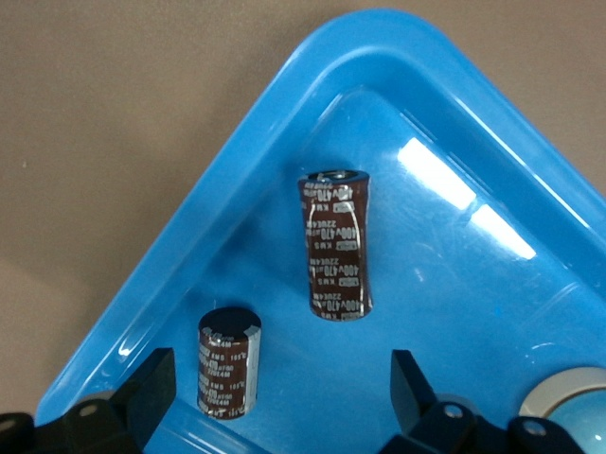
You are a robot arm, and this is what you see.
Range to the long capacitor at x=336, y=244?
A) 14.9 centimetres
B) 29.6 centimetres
A
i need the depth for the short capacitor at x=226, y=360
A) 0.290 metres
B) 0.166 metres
B
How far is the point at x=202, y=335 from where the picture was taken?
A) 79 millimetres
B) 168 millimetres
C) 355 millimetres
B
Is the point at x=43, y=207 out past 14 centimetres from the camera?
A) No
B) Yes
B
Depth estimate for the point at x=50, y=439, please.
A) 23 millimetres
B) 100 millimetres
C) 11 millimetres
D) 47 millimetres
B
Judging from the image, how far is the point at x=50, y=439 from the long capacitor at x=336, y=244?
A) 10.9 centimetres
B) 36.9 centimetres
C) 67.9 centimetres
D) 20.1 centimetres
A
